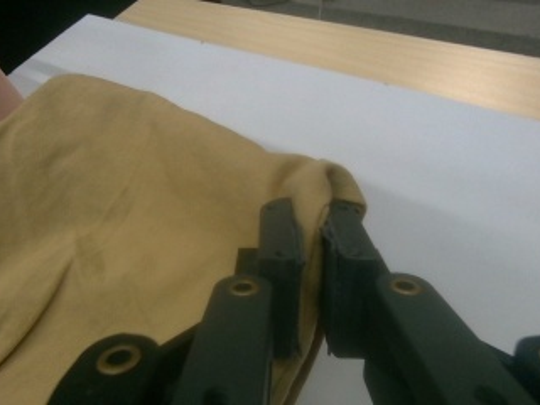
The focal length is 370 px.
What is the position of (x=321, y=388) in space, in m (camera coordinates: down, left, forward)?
(0.094, -0.026, 0.184)

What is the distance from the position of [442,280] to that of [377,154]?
99 mm

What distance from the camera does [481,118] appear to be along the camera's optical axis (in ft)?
0.861

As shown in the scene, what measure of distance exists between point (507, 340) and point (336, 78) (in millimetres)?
229

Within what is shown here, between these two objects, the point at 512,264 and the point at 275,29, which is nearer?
the point at 512,264

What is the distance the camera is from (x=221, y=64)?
1.173ft

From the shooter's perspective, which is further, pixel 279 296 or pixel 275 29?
pixel 275 29

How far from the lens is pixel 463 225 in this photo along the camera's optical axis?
22.0 centimetres

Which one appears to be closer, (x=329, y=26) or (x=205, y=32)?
(x=329, y=26)

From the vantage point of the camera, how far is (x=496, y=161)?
9.48 inches

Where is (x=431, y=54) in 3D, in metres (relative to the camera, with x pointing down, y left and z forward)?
(-0.138, -0.151, 0.341)

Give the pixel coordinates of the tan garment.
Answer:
(108, 228)

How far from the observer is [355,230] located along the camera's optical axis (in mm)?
84

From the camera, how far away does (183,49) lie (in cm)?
38.6

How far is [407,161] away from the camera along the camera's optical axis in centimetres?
25.4

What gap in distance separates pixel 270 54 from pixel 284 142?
15.1cm

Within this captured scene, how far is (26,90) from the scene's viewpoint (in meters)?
0.396

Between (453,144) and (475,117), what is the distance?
32 mm
